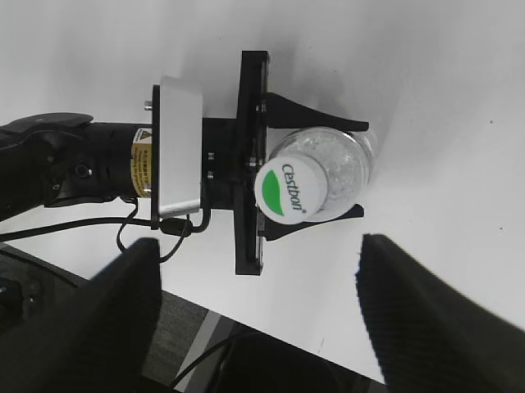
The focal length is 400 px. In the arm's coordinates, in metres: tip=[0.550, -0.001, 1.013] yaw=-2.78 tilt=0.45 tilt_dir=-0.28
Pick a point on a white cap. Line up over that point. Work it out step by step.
White cap: pixel (290, 187)
Spot straight below the gripper: (306, 220)
Offset right in the picture ≈ -0.006 m
Offset up in the picture ≈ 0.014 m
Picture right, in the arm's axes = (cos(yaw), sin(yaw)) = (cos(-2.78), sin(-2.78)) = (-0.935, -0.354)
Picture up, in the arm's axes = (-sin(yaw), cos(yaw)) = (0.354, -0.935)
Move = offset right × picture right + offset up × picture up = -0.006 × (-0.935, -0.354) + 0.014 × (0.354, -0.935) = (0.011, -0.011) m
New position = tip + move = (0.550, -0.001) + (0.011, -0.011) = (0.561, -0.012) m
Length of the move = √(0.011² + (-0.011)²) = 0.016 m
Lined up before the move (within 0.02 m)? 0.016 < 0.02, so yes
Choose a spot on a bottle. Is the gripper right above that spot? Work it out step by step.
Bottle: pixel (312, 179)
Spot straight below the gripper: (306, 220)
Offset right in the picture ≈ 0.003 m
Offset up in the picture ≈ 0.018 m
Picture right, in the arm's axes = (cos(yaw), sin(yaw)) = (cos(-2.78), sin(-2.78)) = (-0.935, -0.354)
Picture up, in the arm's axes = (-sin(yaw), cos(yaw)) = (0.354, -0.935)
Move = offset right × picture right + offset up × picture up = 0.003 × (-0.935, -0.354) + 0.018 × (0.354, -0.935) = (0.004, -0.018) m
New position = tip + move = (0.550, -0.001) + (0.004, -0.018) = (0.554, -0.019) m
Length of the move = √(0.004² + (-0.018)²) = 0.018 m
Lined up (within 0.02 m)? 0.018 < 0.02, so yes
